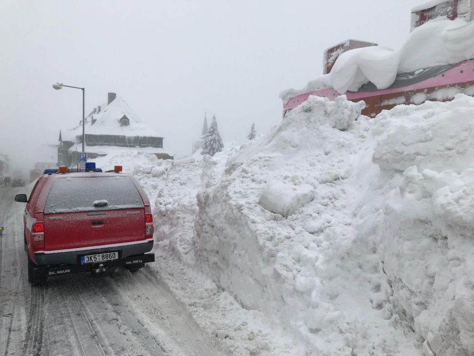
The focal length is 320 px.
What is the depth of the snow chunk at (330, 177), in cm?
519.5
